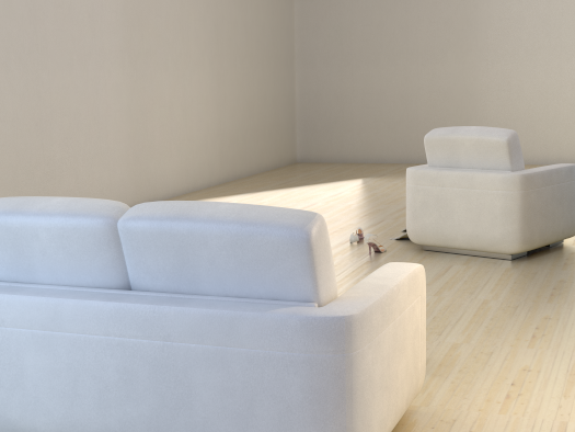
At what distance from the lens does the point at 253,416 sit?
2.83 metres

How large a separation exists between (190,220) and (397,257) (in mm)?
3848

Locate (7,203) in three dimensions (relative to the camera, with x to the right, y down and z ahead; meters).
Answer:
(-0.93, -0.04, 3.18)

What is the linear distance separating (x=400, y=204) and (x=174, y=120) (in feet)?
8.42

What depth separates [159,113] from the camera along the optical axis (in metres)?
9.76

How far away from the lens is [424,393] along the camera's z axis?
3802 mm

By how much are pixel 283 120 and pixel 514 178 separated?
7.16m

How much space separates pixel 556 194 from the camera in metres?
6.56

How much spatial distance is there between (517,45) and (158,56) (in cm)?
508

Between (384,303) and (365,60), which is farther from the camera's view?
(365,60)

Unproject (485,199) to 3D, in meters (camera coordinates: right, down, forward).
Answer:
(1.27, -0.11, 6.34)

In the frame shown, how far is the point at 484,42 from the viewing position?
41.5 feet

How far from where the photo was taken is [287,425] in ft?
9.16

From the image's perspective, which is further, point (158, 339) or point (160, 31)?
point (160, 31)

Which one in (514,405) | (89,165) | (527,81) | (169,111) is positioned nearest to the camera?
(514,405)

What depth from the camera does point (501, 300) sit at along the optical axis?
530 cm

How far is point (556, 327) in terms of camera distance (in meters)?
4.74

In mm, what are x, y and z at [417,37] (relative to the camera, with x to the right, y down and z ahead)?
(1708, -2340, 12921)

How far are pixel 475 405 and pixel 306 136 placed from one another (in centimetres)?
1016

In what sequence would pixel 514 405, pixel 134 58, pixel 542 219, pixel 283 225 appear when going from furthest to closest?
pixel 134 58 → pixel 542 219 → pixel 514 405 → pixel 283 225

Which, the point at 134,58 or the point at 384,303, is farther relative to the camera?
the point at 134,58

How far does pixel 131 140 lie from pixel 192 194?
126 cm

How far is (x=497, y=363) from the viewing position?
13.7ft
